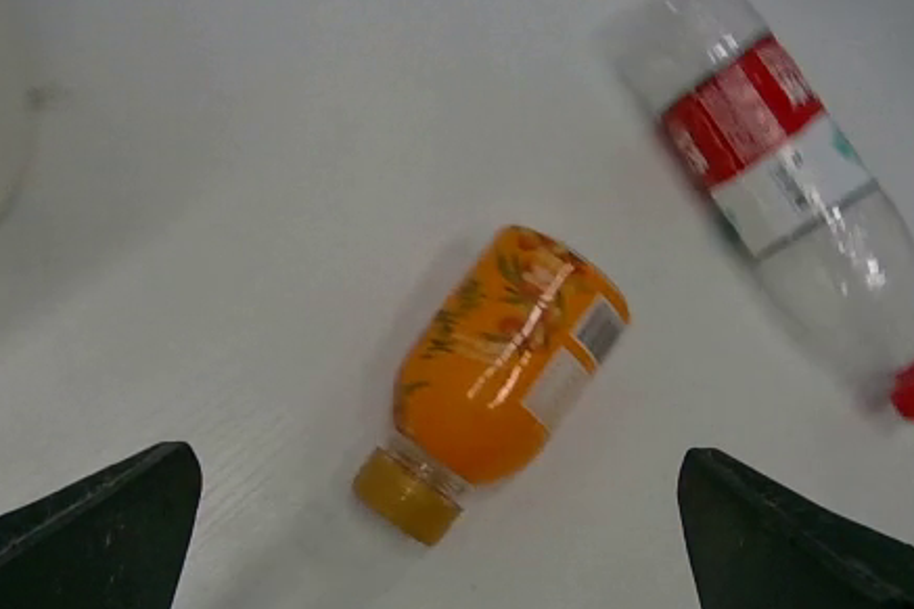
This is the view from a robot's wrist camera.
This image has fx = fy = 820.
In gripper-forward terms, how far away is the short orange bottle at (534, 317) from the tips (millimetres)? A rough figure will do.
around 101 mm
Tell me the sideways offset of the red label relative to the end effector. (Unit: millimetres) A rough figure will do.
right by 122 mm
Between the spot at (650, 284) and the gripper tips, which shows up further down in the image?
the gripper tips
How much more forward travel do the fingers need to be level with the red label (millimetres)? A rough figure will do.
around 220 mm
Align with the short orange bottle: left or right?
right
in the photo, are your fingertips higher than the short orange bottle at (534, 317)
no
